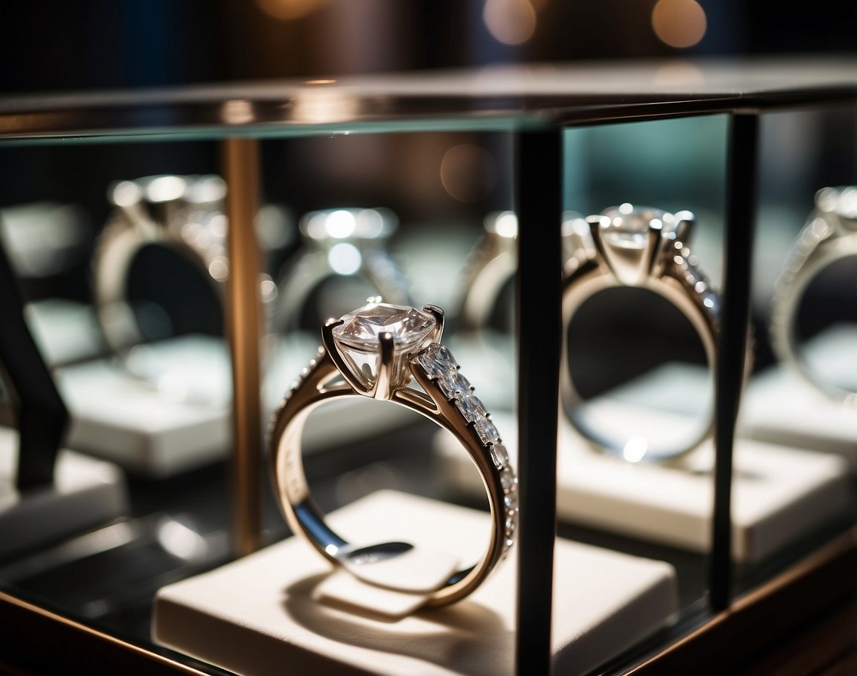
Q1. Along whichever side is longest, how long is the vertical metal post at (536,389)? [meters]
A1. 0.043 m.

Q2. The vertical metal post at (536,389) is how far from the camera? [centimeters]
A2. 12.9 cm.

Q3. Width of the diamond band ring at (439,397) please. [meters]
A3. 0.019 m.

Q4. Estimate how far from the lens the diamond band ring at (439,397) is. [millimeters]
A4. 138 mm.

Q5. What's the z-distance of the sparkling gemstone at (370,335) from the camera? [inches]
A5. 5.4 in.

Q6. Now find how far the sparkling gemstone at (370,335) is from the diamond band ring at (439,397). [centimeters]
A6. 0.8 cm.

